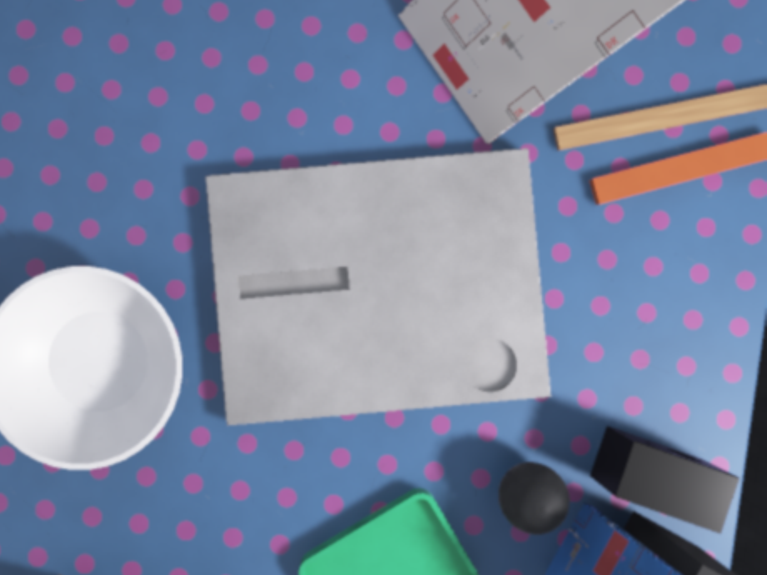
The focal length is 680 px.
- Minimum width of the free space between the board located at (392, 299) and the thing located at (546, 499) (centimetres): 4 centimeters
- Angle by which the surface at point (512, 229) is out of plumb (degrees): 90 degrees
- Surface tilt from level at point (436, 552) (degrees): 0 degrees
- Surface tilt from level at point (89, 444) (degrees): 54 degrees
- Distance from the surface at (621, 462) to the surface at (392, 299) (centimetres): 16 centimeters
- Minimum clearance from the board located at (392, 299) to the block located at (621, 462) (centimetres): 4 centimeters
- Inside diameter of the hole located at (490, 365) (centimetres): 3 centimeters
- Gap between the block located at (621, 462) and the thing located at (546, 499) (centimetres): 2 centimeters
